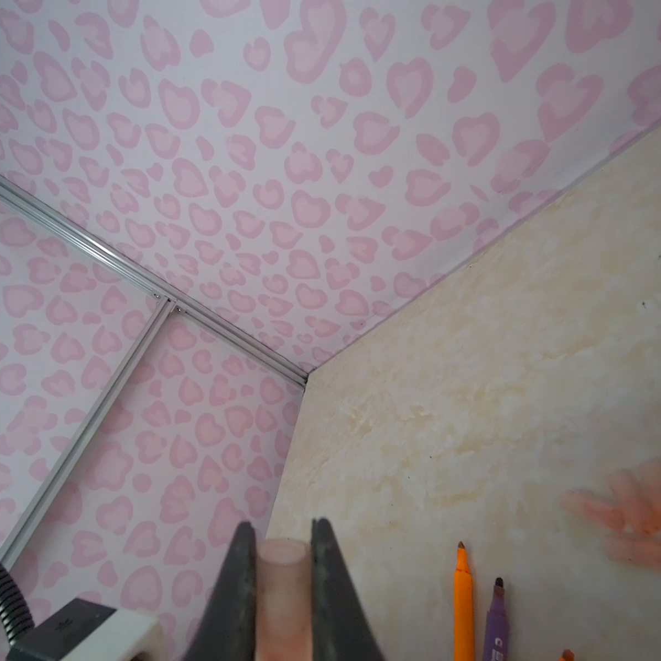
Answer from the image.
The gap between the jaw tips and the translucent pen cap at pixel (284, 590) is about 0.013 meters.
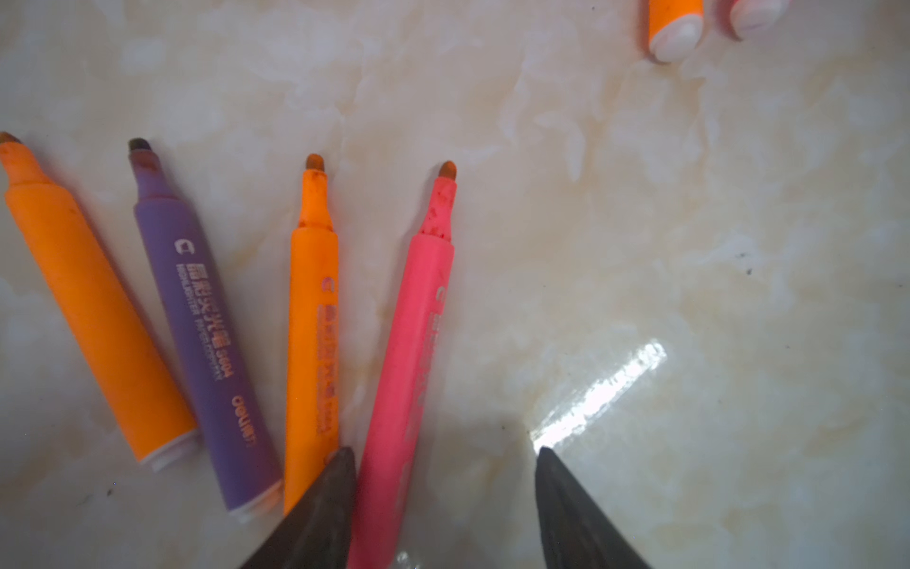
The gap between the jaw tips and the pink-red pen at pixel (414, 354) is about 0.032 meters.
